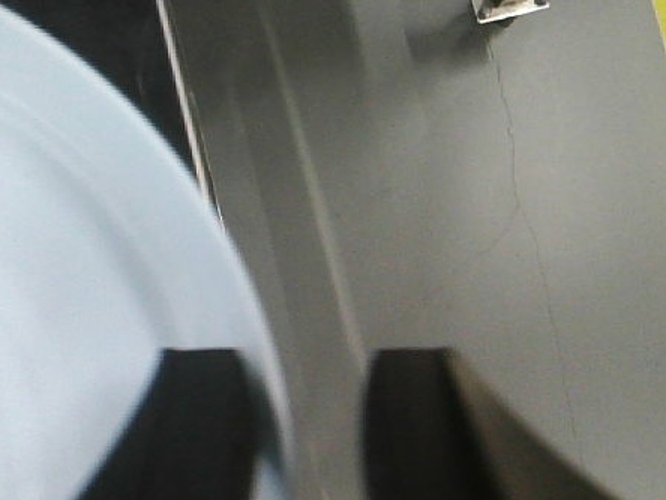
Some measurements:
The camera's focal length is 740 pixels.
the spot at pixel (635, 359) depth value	101 centimetres
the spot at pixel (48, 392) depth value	14 centimetres
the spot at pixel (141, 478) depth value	9 centimetres
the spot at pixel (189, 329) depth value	14 centimetres
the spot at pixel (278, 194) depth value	100 centimetres
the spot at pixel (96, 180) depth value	14 centimetres
